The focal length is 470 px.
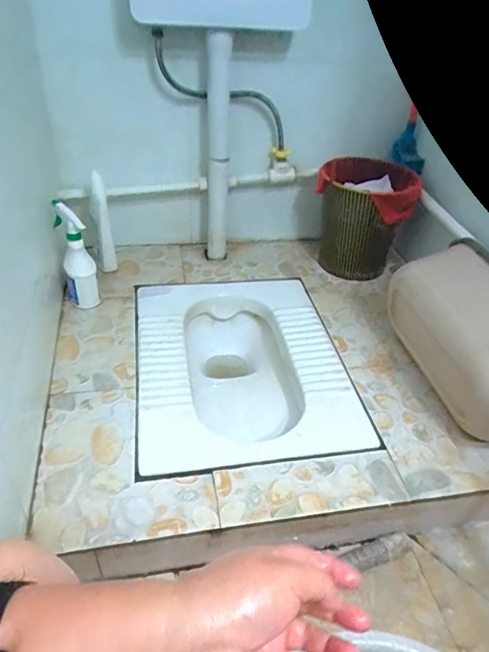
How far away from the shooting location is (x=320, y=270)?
1.275 meters

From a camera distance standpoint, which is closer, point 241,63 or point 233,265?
point 241,63

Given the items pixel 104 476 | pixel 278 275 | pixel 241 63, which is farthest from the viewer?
pixel 278 275

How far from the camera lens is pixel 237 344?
47.62 inches

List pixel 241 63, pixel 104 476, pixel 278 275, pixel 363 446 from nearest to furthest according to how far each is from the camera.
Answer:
1. pixel 104 476
2. pixel 363 446
3. pixel 241 63
4. pixel 278 275

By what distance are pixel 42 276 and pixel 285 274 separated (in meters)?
0.594

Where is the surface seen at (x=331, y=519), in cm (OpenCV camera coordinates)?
(13.4, 29.7, 71.8)

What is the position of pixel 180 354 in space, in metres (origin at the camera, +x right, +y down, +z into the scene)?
(-0.133, 0.058, 0.969)

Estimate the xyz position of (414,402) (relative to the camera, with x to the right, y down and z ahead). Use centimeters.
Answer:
(32.9, 14.7, 90.7)

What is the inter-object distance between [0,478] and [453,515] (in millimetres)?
700

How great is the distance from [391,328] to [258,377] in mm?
325

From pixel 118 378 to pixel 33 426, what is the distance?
18.7cm

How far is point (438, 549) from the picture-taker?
0.780m

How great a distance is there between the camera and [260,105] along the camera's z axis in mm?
1114

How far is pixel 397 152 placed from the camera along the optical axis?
1220 millimetres

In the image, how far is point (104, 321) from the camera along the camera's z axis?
104.2cm

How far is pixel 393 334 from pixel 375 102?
596 mm

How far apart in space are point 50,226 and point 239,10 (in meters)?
0.671

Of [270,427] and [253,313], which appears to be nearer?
[270,427]

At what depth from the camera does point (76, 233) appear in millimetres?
983

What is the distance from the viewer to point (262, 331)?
1.201 metres

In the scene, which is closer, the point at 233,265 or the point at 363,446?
the point at 363,446

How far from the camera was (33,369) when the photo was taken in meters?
0.818
